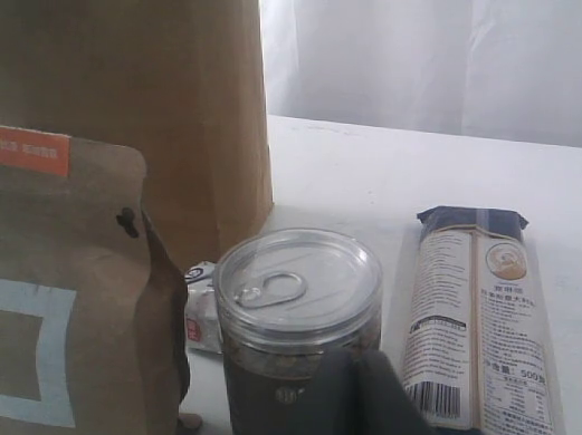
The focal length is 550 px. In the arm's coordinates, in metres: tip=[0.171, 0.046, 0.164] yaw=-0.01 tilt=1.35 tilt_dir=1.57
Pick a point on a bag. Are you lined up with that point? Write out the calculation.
Bag: pixel (145, 100)
Going straight down, the gripper lands: below the picture
Offset right in the picture ≈ -0.122 m
Offset up in the picture ≈ 0.241 m
Picture right, in the arm's axes = (cos(yaw), sin(yaw)) = (cos(-0.01), sin(-0.01)) = (1.000, -0.010)
Picture up, in the arm's axes = (-sin(yaw), cos(yaw)) = (0.010, 1.000)
Move = offset right × picture right + offset up × picture up = -0.122 × (1.000, -0.010) + 0.241 × (0.010, 1.000) = (-0.120, 0.242) m
Target = tip + move = (0.171, 0.046) + (-0.120, 0.242) = (0.051, 0.288) m
Distance to move = √((-0.120)² + 0.242²) = 0.270 m
Lined up (within 0.02 m)? 0.270 ≥ 0.02, so no
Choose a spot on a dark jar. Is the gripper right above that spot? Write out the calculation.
Dark jar: pixel (296, 302)
Going straight down, the gripper lands: below the picture
Offset right in the picture ≈ -0.027 m
Offset up in the picture ≈ 0.112 m
Picture right, in the arm's axes = (cos(yaw), sin(yaw)) = (cos(-0.01), sin(-0.01)) = (1.000, -0.010)
Picture up, in the arm's axes = (-sin(yaw), cos(yaw)) = (0.010, 1.000)
Move = offset right × picture right + offset up × picture up = -0.027 × (1.000, -0.010) + 0.112 × (0.010, 1.000) = (-0.026, 0.112) m
Target = tip + move = (0.171, 0.046) + (-0.026, 0.112) = (0.145, 0.158) m
Distance to move = √((-0.026)² + 0.112²) = 0.115 m
Lined up (within 0.02 m)? 0.115 ≥ 0.02, so no
